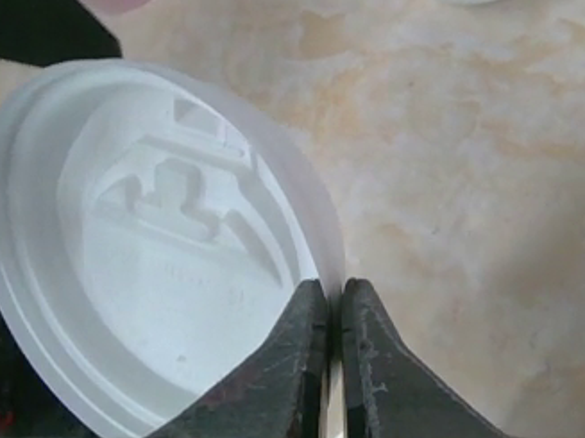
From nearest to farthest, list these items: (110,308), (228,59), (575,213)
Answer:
(110,308) < (575,213) < (228,59)

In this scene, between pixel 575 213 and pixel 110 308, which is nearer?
pixel 110 308

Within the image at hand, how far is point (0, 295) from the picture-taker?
0.188 meters

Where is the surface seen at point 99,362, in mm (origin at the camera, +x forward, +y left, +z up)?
(189, 45, -34)

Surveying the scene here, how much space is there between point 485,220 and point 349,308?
0.235 m

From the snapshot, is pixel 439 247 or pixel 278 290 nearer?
pixel 278 290

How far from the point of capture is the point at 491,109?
35.7 centimetres

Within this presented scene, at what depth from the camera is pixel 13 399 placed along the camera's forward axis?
496mm

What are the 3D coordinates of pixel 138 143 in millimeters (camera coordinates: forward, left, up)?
(176, 34, 17)

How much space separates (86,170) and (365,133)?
0.762 feet

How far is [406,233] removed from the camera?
0.371m

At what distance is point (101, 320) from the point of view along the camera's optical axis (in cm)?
19.1

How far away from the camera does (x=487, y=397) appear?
0.331 m

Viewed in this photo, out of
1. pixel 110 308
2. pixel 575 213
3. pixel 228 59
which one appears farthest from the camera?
pixel 228 59

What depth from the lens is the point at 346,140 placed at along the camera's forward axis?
0.403 metres

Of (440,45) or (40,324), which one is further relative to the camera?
(440,45)

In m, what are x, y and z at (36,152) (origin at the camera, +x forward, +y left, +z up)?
(0.180, 0.057, 0.015)

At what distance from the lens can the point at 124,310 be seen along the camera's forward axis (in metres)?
0.188

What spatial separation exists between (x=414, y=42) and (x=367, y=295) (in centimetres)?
28.4

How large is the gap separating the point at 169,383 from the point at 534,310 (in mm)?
193

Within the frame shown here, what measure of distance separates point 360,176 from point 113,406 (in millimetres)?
230

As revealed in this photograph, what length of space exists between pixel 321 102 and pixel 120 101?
0.252 meters

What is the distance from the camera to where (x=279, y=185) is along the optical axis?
15.5 centimetres
